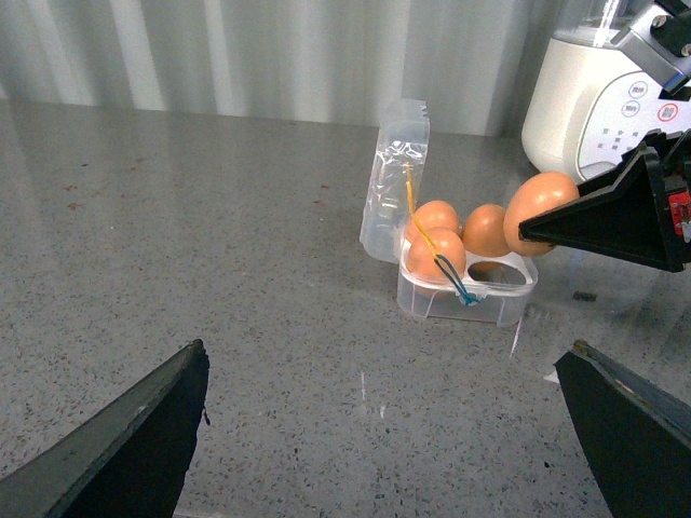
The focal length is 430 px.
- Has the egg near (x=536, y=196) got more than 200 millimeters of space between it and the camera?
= Yes.
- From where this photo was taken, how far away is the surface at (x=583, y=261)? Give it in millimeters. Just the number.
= 399
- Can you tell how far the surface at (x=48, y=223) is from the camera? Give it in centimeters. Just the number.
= 41.0
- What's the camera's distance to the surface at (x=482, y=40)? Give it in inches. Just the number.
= 26.5
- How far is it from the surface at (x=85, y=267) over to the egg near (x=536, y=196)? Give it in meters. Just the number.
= 0.346
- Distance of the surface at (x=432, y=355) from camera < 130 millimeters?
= No.
